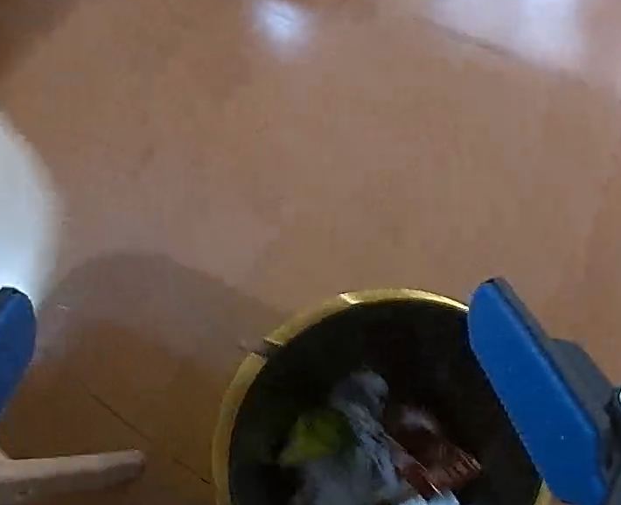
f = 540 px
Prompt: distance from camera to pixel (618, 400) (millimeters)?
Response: It's roughly 76 millimeters from the lens.

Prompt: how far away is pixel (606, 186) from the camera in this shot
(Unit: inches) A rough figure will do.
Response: It's about 29 inches away.

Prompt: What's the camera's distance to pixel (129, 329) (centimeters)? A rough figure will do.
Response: Roughly 68 centimeters from the viewpoint.

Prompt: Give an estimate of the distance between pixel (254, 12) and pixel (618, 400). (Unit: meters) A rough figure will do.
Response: The distance is about 0.99 meters.

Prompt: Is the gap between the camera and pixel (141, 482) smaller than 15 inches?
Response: No.

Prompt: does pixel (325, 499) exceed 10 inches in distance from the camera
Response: Yes.

